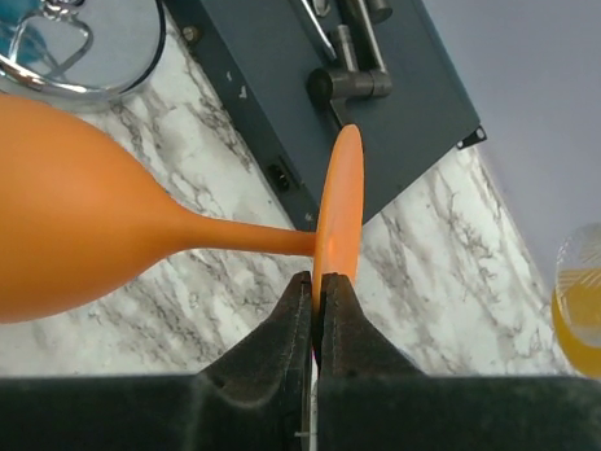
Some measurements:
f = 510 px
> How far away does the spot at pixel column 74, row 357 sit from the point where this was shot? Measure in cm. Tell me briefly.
32.6 cm.
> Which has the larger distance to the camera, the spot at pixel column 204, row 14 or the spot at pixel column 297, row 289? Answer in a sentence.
The spot at pixel column 204, row 14 is more distant.
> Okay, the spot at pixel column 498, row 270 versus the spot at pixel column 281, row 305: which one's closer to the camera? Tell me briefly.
The spot at pixel column 281, row 305, I think.
